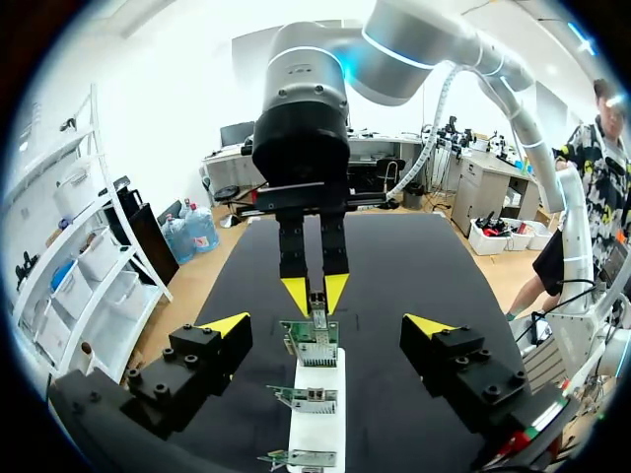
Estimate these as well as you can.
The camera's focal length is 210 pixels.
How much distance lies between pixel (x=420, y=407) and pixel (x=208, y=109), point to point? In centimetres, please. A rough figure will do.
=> 343 centimetres
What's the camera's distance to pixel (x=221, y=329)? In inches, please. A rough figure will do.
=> 3 inches
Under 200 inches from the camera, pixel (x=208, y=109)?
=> yes
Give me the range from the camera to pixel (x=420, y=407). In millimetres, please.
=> 218 millimetres
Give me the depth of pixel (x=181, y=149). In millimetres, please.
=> 1888 millimetres
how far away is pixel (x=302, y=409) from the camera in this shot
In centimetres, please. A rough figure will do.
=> 21 centimetres
